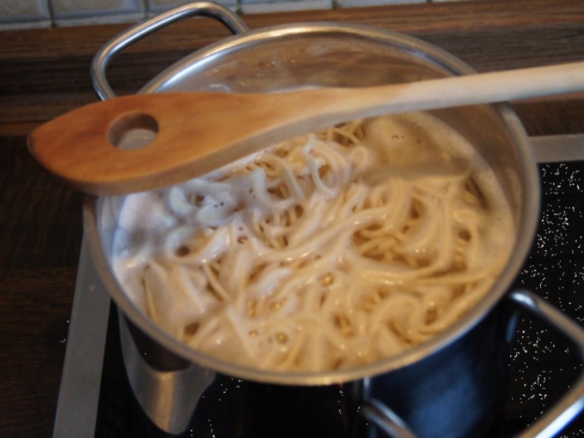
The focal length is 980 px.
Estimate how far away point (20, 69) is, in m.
0.706
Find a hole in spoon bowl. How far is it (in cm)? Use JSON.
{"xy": [133, 130], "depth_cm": 49.3}
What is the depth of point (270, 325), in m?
0.477
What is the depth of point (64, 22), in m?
0.713
